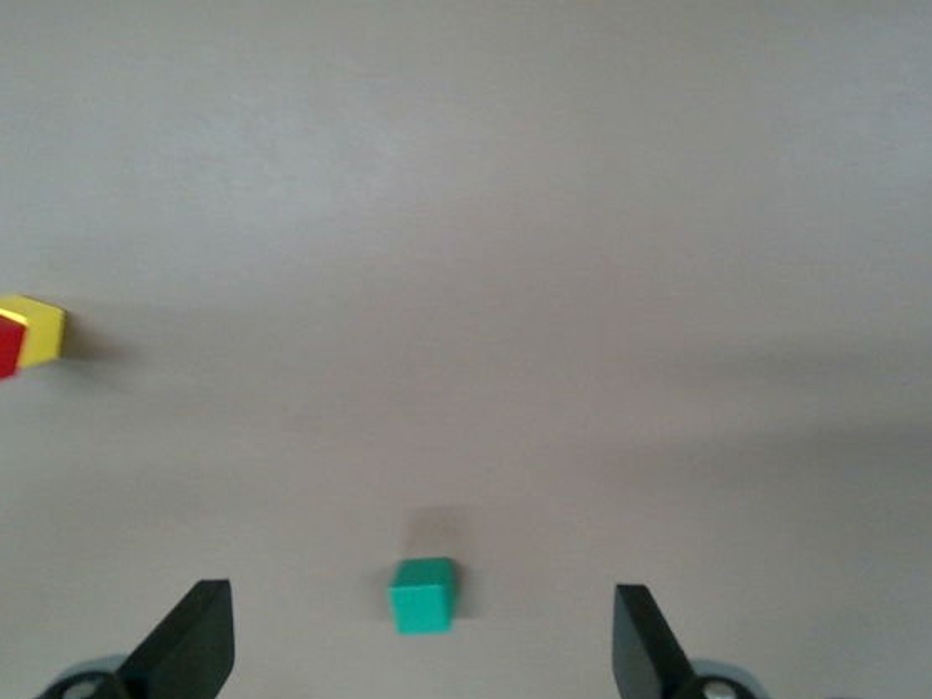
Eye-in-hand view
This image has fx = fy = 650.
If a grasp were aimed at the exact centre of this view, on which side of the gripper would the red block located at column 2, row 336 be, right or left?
left
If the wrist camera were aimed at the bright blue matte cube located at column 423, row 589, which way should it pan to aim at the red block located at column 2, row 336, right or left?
left
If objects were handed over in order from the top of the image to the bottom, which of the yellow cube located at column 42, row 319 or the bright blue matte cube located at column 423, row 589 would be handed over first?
the yellow cube
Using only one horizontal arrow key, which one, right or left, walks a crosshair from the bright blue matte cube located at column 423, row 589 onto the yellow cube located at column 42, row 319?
left
